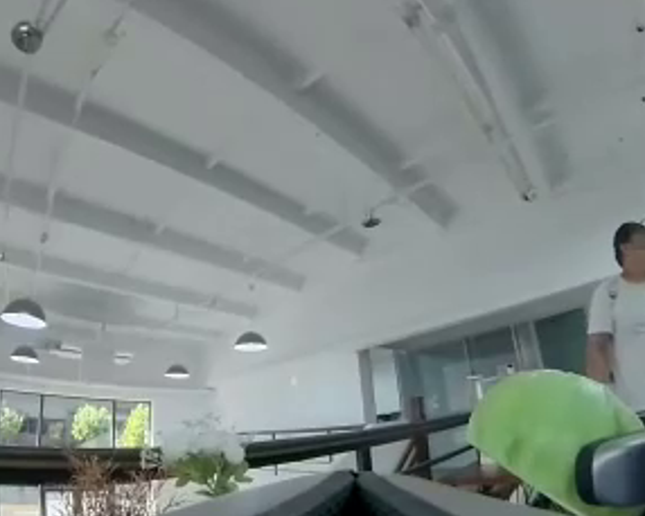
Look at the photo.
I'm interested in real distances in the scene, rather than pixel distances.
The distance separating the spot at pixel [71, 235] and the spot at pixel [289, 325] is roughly 3.89 m.
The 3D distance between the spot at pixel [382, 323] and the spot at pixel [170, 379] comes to 4.38 m.
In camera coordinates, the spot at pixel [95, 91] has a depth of 2.75 m.
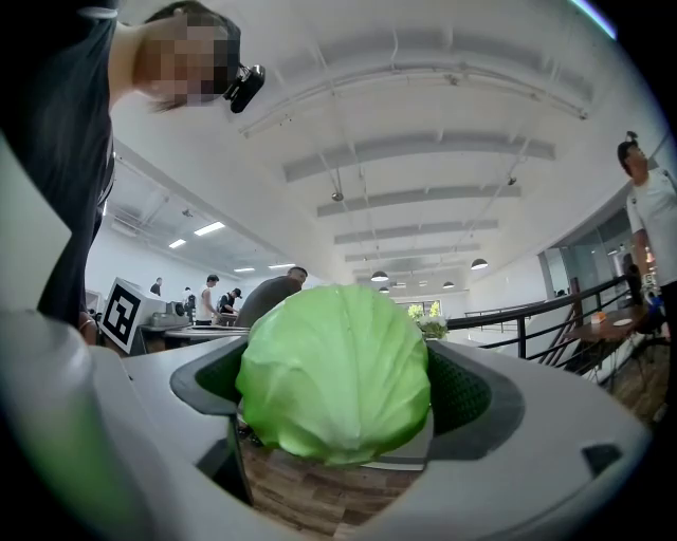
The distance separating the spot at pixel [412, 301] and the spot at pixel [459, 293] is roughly 2.20 m.
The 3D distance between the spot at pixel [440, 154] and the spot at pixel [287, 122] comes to 2.48 m.
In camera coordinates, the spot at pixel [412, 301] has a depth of 6.82 m.
